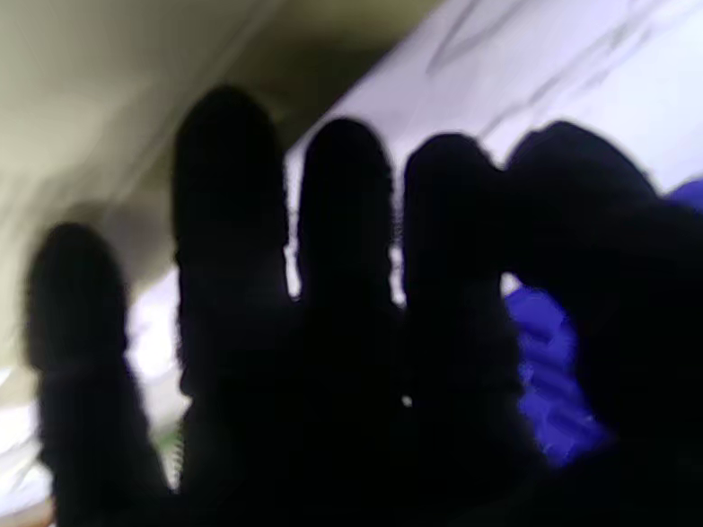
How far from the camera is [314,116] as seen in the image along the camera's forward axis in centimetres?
10.9

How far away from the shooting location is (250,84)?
0.299 feet

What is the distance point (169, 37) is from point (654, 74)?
16.6 cm

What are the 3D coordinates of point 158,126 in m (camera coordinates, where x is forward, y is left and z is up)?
(0.089, 0.036, 0.026)

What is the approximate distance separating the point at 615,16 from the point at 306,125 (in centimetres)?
8.4

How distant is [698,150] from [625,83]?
0.153 meters

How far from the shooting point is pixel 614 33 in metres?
0.144

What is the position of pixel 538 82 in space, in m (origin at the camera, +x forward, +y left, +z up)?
(0.147, -0.049, 0.049)

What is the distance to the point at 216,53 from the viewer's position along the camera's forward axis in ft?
0.269

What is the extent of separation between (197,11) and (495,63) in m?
0.079

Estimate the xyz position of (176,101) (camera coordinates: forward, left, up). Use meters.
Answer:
(0.085, 0.032, 0.029)

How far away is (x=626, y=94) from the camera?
18.4 cm

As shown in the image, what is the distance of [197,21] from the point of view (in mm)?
75

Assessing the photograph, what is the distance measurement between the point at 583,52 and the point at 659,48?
36mm

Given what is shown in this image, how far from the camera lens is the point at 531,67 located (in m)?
0.138

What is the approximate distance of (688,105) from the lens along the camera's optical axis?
22.3 cm

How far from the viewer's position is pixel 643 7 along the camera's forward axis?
0.140 metres
